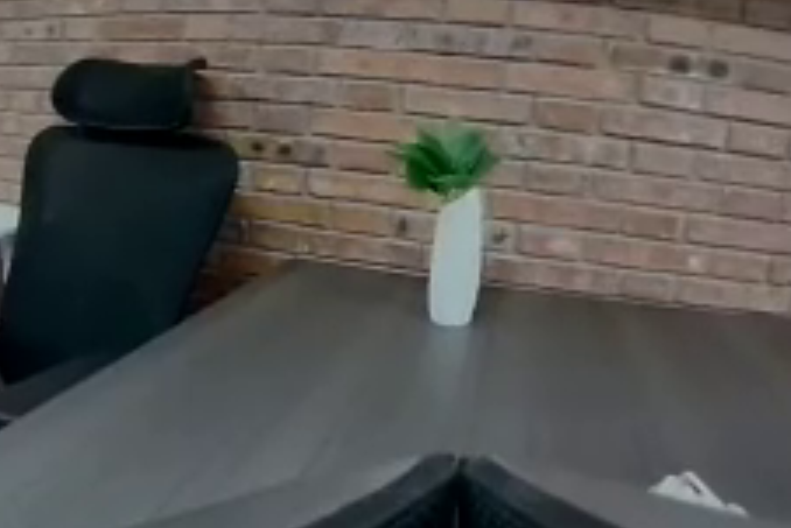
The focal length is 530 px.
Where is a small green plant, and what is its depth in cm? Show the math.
Location: (456, 159)
Edge pixels: (406, 180), (484, 141)
Apparent size = √((484 - 406)² + (180 - 141)²) = 87 px
True size ≈ 12.3 cm
Distance from the camera = focal length · true size / apparent size = 530 · 12.3 / 87 = 74.9 cm
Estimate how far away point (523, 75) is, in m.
0.94
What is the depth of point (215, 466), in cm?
39.9
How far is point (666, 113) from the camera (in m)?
0.91
